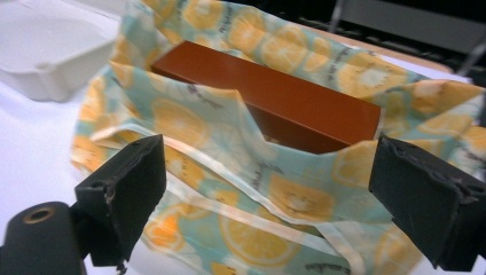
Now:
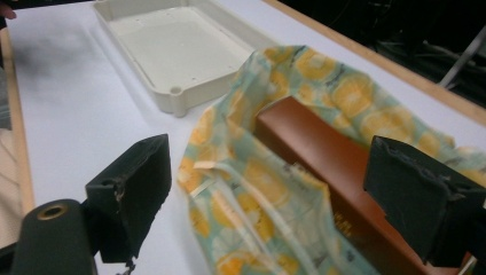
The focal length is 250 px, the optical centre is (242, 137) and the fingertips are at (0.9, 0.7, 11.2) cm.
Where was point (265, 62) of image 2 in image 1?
[144, 8]
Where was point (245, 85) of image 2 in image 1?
[125, 28]
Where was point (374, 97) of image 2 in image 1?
[265, 25]
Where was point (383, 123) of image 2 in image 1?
[279, 44]
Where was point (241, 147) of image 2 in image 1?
[139, 93]
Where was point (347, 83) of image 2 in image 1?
[239, 22]
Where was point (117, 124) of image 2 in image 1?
out of view
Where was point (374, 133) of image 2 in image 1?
[274, 57]
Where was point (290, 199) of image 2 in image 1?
[210, 134]
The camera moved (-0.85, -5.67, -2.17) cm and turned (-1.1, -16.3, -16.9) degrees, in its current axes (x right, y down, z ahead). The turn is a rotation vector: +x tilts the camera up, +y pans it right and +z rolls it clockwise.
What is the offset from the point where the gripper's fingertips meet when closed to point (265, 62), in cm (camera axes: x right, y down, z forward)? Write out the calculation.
In image 1: (144, 8)
Lens distortion: small
With the camera's turn undone = (144, 8) rotated by (1.1, 16.3, 16.9) degrees = (258, -4)
Shift in y = -4 − 62 = -66 px
Pixels from centre = -4 − 137 = -141 px
Depth = (focal length × move down − pixels from centre × move ahead) / shift = (250 × (-5.67) − (-141) × (-2.17)) / (-66) = (-1417.5 − 305.97) / (-66) = -1723.47 / (-66) = 26.1 cm
Right of the camera = (x − centre x) × depth / focal length = (265 − 242) × 26.1 / 250 = 2.4 cm
Down from the camera = (y − centre y) × depth / focal length = (62 − 137) × 26.1 / 250 = -7.8 cm
Offset = (right, down, depth) − fingertips = (2.4, -7.8, 26.1) − (0.9, 0.7, 11.2) = (1.5, -8.5, 14.9) cm
Would closing now pinch that exact spot? no
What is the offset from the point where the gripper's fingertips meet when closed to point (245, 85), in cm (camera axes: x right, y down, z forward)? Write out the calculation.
In image 1: (125, 28)
Lens distortion: small
With the camera's turn undone = (125, 28) rotated by (1.1, 16.3, 16.9) degrees = (236, 12)
Shift in y = 12 − 85 = -73 px
Pixels from centre = 12 − 137 = -125 px
Depth = (focal length × move down − pixels from centre × move ahead) / shift = (250 × (-5.67) − (-125) × (-2.17)) / (-73) = (-1417.5 − 271.25) / (-73) = -1688.75 / (-73) = 23.1 cm
Right of the camera = (x − centre x) × depth / focal length = (245 − 242) × 23.1 / 250 = 0.3 cm
Down from the camera = (y − centre y) × depth / focal length = (85 − 137) × 23.1 / 250 = -4.8 cm
Offset = (right, down, depth) − fingertips = (0.3, -4.8, 23.1) − (0.9, 0.7, 11.2) = (-0.6, -5.5, 11.9) cm
Would closing now pinch that exact spot? no
